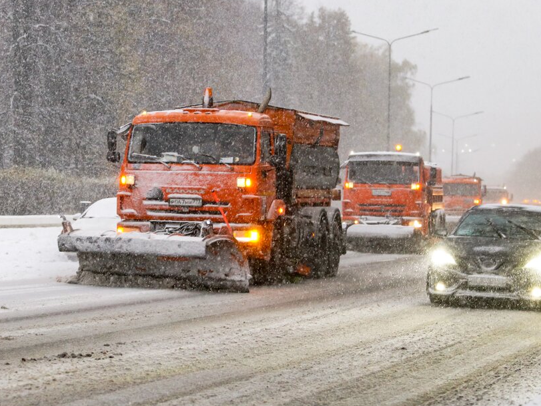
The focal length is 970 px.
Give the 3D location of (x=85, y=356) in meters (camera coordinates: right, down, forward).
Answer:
(-1.67, 1.38, 8.66)

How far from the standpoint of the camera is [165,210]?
594 inches

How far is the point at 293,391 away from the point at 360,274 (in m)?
11.8

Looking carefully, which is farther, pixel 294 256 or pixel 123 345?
pixel 294 256

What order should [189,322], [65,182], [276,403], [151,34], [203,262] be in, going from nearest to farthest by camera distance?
[276,403], [189,322], [203,262], [65,182], [151,34]

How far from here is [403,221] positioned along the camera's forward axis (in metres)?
25.2

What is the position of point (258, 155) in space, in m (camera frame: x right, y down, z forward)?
(-0.19, -0.74, 15.14)

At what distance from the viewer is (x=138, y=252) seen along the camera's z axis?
14328mm

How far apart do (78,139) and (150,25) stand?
957 cm

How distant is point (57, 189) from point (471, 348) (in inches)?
1167

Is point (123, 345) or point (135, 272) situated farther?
point (135, 272)

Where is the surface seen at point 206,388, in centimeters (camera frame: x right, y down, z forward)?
(-49, 140, 731)

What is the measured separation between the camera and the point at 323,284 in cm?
1696

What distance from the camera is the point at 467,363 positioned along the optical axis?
29.0ft

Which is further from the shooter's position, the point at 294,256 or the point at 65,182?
the point at 65,182

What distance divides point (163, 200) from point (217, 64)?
4830 centimetres

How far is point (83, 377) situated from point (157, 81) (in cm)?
4922

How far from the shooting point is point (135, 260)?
14.8 metres

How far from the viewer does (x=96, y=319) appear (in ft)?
36.9

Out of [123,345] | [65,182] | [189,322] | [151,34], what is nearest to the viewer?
[123,345]

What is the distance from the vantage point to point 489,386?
7.73m

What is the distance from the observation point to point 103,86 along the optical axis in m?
48.9

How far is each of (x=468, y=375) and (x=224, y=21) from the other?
69.1 metres
